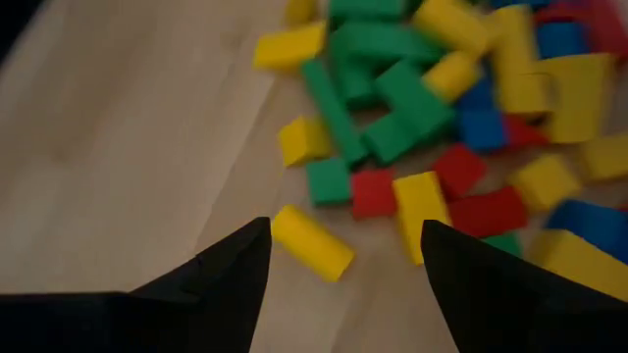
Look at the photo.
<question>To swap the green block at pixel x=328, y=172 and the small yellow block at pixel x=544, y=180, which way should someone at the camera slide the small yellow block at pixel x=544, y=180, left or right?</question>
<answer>left</answer>
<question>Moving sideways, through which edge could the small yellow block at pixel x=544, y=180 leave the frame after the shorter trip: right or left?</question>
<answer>right</answer>
